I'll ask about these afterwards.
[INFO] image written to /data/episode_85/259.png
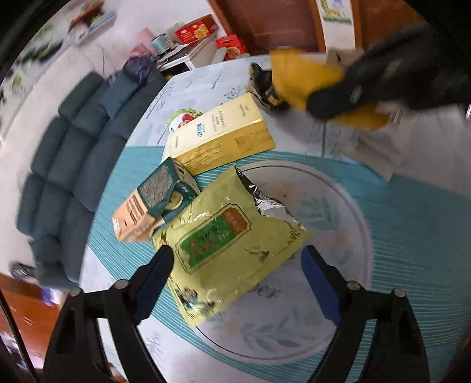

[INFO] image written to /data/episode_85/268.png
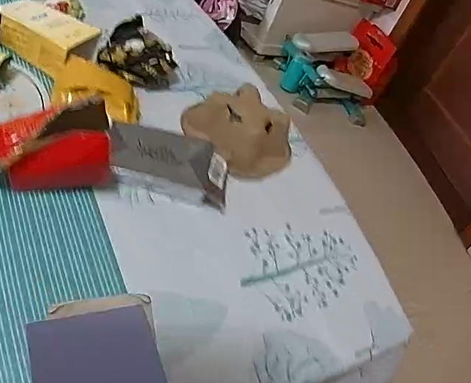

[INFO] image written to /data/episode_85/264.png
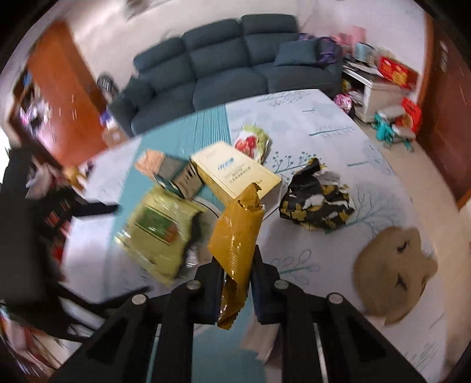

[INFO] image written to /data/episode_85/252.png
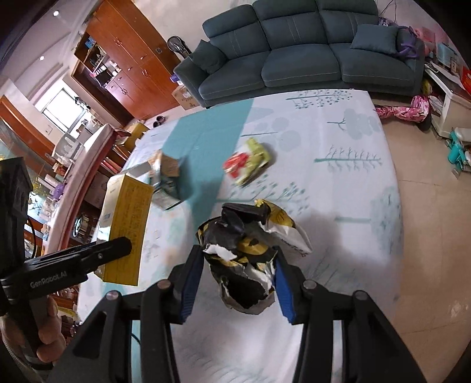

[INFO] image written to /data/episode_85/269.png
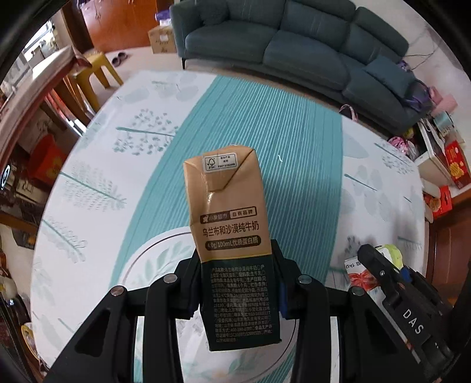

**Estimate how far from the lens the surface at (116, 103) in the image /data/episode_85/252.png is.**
300.3cm

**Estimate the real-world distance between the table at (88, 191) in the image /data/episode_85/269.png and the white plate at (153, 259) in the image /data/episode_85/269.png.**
13.3cm

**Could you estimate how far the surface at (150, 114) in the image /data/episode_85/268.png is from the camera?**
42.0cm

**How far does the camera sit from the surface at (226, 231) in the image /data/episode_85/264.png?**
10.0cm

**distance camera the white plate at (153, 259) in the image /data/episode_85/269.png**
16.5cm

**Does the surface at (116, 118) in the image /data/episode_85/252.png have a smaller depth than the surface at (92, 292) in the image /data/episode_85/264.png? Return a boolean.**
False

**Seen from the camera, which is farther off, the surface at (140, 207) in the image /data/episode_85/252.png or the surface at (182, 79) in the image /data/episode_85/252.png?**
The surface at (182, 79) in the image /data/episode_85/252.png

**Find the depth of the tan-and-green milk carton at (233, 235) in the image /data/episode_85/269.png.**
8.5cm

